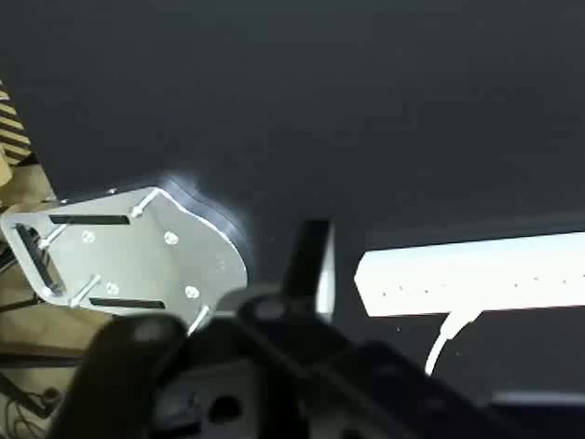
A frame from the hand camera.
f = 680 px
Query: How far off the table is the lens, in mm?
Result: 497 mm
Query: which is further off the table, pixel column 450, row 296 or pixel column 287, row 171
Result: pixel column 450, row 296
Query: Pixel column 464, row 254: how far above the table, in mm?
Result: 16 mm
